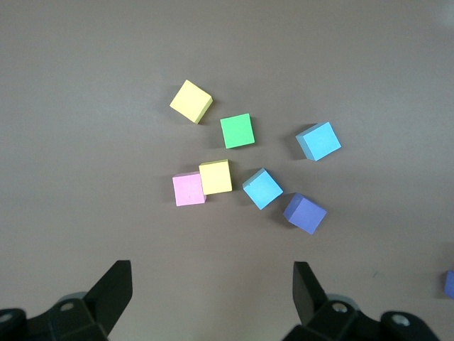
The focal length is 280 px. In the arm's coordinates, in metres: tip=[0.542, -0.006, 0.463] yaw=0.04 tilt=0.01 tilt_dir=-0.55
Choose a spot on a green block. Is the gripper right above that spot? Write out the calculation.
Green block: pixel (237, 127)
Where the gripper would land: (223, 185)
Offset right in the picture ≈ 0.031 m
Offset up in the picture ≈ 0.118 m
Picture right, in the arm's axes = (cos(yaw), sin(yaw)) = (cos(0.04), sin(0.04)) = (0.999, 0.040)
Picture up, in the arm's axes = (-sin(yaw), cos(yaw)) = (-0.040, 0.999)
Move = offset right × picture right + offset up × picture up = 0.031 × (0.999, 0.040) + 0.118 × (-0.040, 0.999) = (0.026, 0.119) m
Target = tip + move = (0.542, -0.006) + (0.026, 0.119) = (0.568, 0.113) m
Distance to move = √(0.026² + 0.119²) = 0.122 m
Lined up (within 0.02 m)? 0.122 ≥ 0.02, so no
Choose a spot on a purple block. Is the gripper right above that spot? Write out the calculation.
Purple block: pixel (301, 212)
Where the gripper would land: (223, 185)
Offset right in the picture ≈ 0.165 m
Offset up in the picture ≈ -0.063 m
Picture right, in the arm's axes = (cos(yaw), sin(yaw)) = (cos(0.04), sin(0.04)) = (0.999, 0.040)
Picture up, in the arm's axes = (-sin(yaw), cos(yaw)) = (-0.040, 0.999)
Move = offset right × picture right + offset up × picture up = 0.165 × (0.999, 0.040) + (-0.063) × (-0.040, 0.999) = (0.167, -0.056) m
Target = tip + move = (0.542, -0.006) + (0.167, -0.056) = (0.709, -0.062) m
Distance to move = √(0.167² + (-0.056)²) = 0.176 m
Lined up (within 0.02 m)? 0.176 ≥ 0.02, so no
